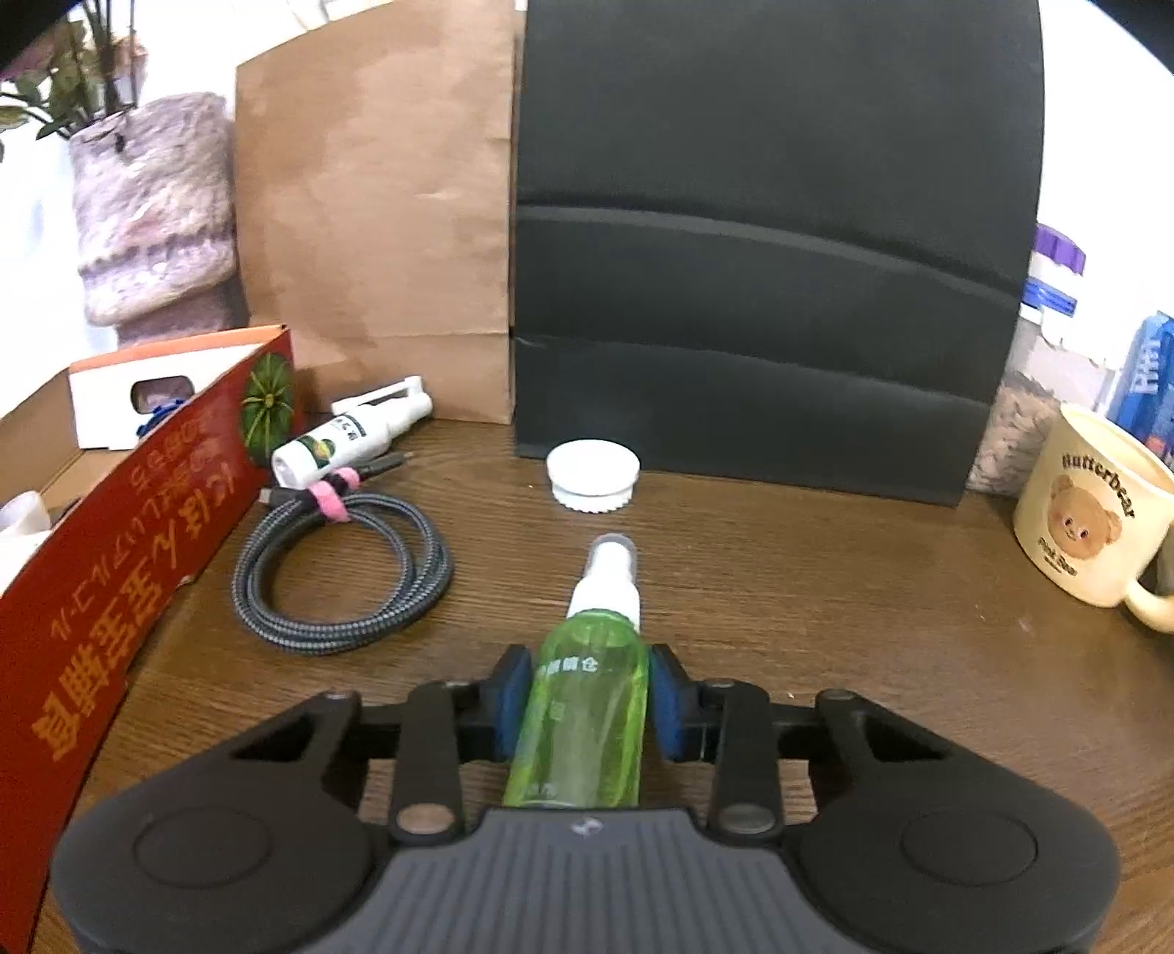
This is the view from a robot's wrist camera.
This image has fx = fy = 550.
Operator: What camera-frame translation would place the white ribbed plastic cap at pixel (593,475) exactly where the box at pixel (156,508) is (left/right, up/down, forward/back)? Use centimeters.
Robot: 17.5 cm to the left, 1.6 cm down and 7.8 cm back.
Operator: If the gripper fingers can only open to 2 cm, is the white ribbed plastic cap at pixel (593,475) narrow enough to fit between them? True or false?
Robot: False.
